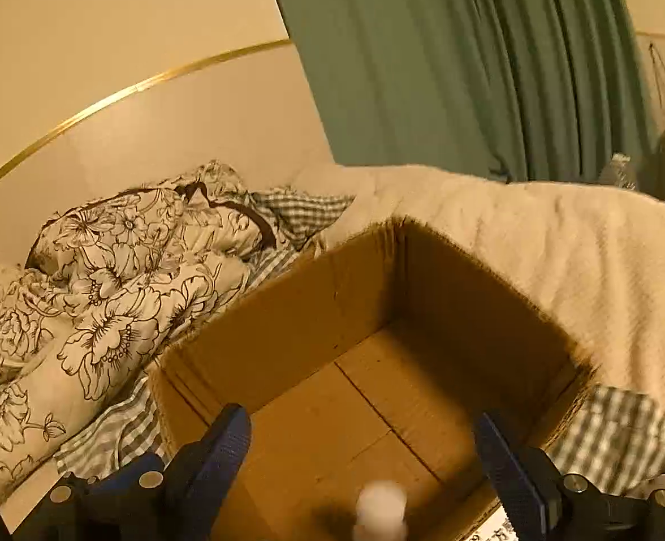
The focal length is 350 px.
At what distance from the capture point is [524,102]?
186.2cm

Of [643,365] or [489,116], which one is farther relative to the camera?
[489,116]

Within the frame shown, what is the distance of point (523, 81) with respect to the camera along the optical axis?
178.3cm

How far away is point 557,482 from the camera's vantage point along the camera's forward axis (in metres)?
0.066

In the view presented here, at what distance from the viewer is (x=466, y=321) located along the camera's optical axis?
29.8cm

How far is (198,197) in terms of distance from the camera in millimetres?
542

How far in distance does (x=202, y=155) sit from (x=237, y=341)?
2.409 ft

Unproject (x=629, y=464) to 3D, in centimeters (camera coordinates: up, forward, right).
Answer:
(-16.1, 18.4, 25.9)

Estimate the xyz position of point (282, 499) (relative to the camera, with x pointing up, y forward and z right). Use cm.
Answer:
(-21.1, 27.4, -5.2)

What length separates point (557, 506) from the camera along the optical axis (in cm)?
5.9

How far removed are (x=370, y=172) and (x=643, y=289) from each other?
0.738 meters

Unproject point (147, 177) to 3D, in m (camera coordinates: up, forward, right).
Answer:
(0.246, 0.778, -0.470)

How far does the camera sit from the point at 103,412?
318mm

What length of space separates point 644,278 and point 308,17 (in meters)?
1.179

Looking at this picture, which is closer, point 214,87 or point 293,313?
point 293,313

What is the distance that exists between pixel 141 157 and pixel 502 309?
86.1cm

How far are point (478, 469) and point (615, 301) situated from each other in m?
0.269

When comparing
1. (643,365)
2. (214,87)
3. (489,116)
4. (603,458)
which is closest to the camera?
(603,458)

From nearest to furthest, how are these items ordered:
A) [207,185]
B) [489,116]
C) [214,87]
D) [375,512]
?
1. [375,512]
2. [207,185]
3. [214,87]
4. [489,116]

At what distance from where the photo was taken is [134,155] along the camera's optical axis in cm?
74.3

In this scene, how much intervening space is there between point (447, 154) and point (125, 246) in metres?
1.553

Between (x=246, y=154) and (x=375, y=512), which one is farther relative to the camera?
(x=246, y=154)

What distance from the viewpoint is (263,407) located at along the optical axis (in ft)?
1.144
